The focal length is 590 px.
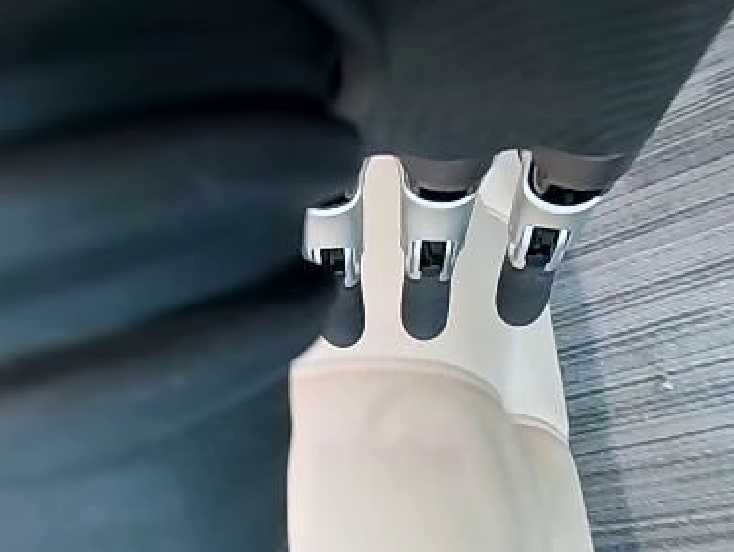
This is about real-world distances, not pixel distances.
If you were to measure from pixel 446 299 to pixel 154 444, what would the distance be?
5.42 inches

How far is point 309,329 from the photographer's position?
6.6cm

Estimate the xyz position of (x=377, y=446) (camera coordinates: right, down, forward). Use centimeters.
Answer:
(0.6, 9.5, 32.0)

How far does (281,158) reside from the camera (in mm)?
57

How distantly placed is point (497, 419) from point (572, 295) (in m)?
0.308

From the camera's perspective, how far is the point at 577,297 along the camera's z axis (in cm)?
63.6

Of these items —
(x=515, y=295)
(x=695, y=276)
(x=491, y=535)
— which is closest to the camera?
(x=515, y=295)

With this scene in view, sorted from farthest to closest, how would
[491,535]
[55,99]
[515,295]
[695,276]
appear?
[695,276], [491,535], [515,295], [55,99]

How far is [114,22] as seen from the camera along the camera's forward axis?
1.79 inches

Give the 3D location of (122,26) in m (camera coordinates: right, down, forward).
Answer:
(-0.017, -0.017, 0.046)

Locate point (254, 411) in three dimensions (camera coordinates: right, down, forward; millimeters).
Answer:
(-12, 15, 64)

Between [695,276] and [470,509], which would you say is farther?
[695,276]

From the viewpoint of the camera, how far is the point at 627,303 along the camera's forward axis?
604 millimetres

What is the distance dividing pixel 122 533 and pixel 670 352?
0.599 metres

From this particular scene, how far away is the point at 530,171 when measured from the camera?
12.9 centimetres

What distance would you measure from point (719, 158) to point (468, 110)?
0.629 meters

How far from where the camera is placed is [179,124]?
0.169ft

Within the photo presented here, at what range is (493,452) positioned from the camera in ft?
1.148

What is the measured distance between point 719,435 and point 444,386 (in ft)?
1.058

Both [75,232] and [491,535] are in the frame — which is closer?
[75,232]

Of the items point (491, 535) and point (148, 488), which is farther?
point (491, 535)

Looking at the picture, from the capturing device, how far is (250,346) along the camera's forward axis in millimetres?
60
